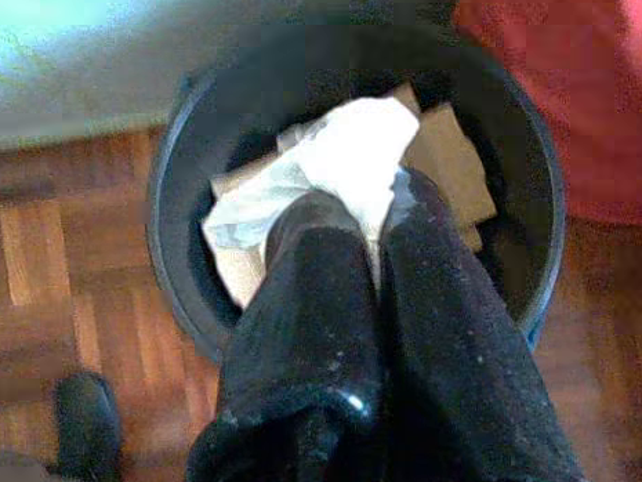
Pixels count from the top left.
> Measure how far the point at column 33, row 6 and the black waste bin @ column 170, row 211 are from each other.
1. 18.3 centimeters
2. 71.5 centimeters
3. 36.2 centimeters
1
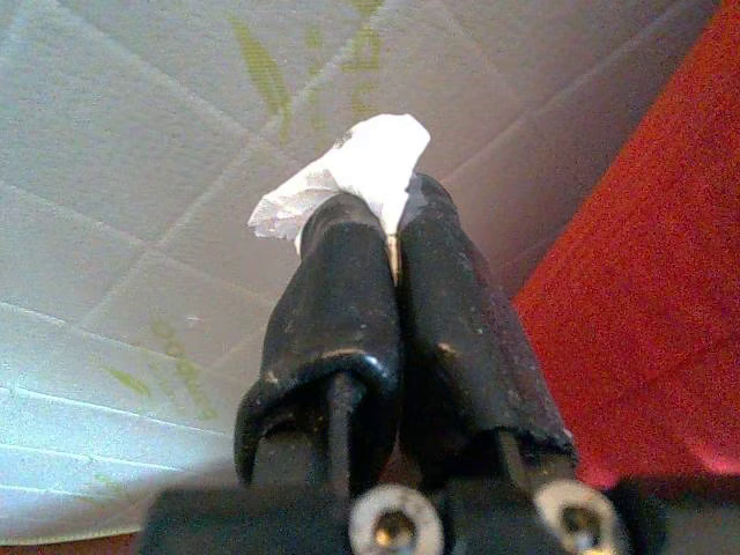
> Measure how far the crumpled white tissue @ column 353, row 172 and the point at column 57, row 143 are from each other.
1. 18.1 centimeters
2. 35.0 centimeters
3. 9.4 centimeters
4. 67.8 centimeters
1
